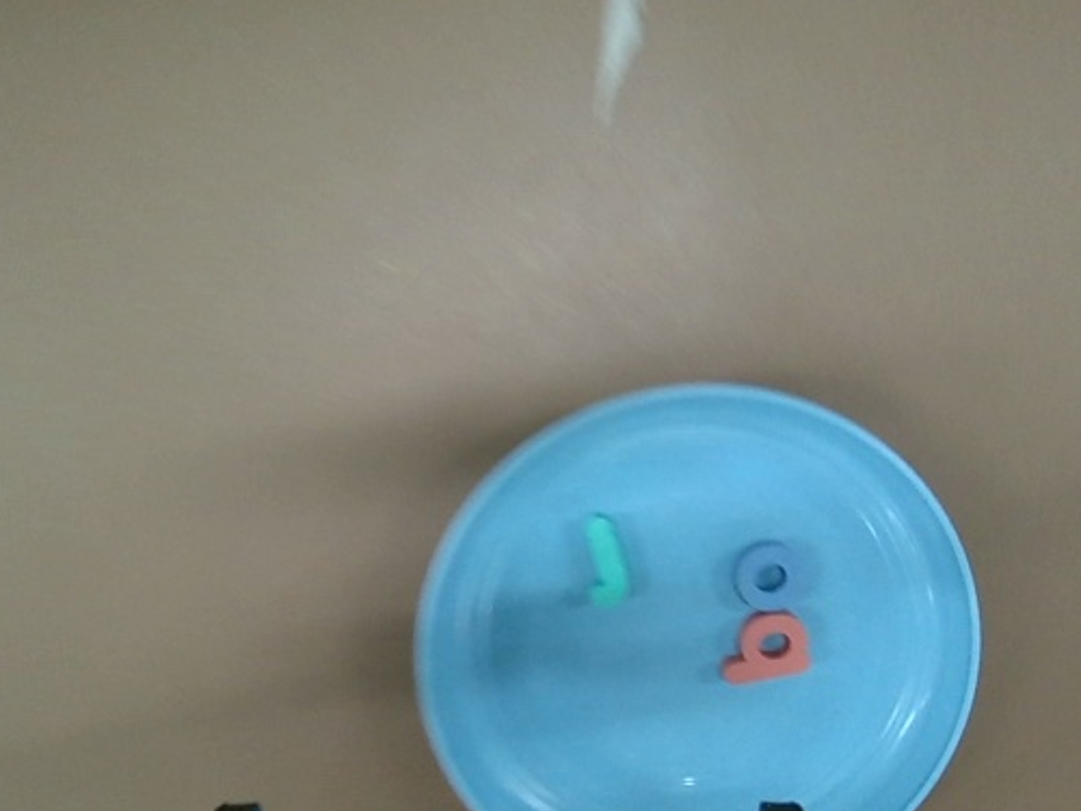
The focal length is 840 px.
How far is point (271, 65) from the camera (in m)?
0.276
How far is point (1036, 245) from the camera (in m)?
0.291
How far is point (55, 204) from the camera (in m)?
0.284
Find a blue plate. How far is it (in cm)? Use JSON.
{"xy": [586, 608], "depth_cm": 30.9}
